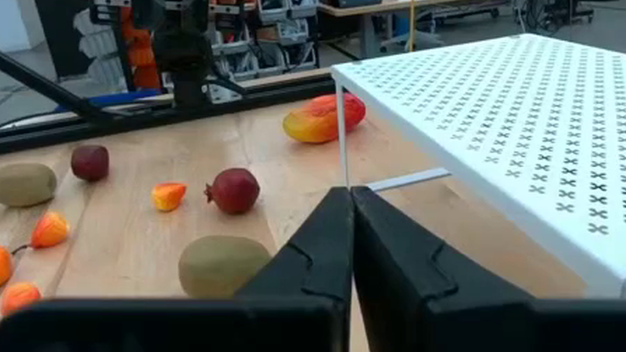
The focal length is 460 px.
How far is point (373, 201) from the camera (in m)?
0.094
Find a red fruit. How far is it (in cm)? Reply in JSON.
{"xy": [234, 190], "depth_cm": 45.1}
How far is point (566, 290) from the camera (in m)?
0.321
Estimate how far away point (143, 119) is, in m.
0.730
